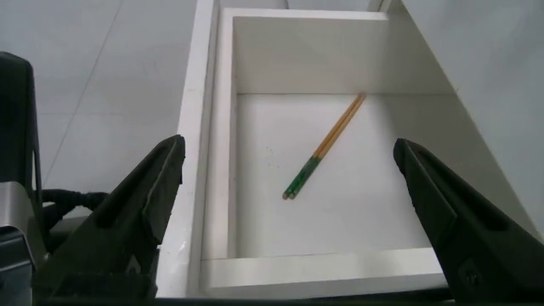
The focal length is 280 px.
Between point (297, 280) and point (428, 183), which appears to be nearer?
point (428, 183)

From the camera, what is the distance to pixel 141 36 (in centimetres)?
114.9

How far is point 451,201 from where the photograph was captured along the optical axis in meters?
0.088

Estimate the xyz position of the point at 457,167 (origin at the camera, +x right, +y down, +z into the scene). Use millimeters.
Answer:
(283, 23, 416)

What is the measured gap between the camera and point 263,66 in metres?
0.413

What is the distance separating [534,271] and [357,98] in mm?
429

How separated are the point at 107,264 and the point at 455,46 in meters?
0.290

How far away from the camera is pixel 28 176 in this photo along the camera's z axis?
0.311 m

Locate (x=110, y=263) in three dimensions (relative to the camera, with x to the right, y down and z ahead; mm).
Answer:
(-39, 28, 68)

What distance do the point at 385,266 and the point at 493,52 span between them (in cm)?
17.6

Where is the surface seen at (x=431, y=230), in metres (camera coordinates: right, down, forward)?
(0.057, 0.028, 0.098)

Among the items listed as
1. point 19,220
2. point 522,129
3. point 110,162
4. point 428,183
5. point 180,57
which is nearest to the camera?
point 428,183

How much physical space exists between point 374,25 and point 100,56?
1085 mm

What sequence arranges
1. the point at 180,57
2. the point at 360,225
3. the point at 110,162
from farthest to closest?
the point at 180,57 > the point at 110,162 > the point at 360,225

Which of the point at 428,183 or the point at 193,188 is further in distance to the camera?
the point at 193,188

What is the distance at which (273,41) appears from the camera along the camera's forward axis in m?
0.381

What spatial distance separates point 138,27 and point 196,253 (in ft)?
4.163

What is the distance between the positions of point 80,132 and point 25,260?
742 millimetres

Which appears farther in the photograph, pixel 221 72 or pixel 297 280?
pixel 221 72

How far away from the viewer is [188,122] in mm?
223

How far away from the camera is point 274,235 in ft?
1.134

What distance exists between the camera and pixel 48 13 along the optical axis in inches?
48.21

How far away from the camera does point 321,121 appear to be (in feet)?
1.517
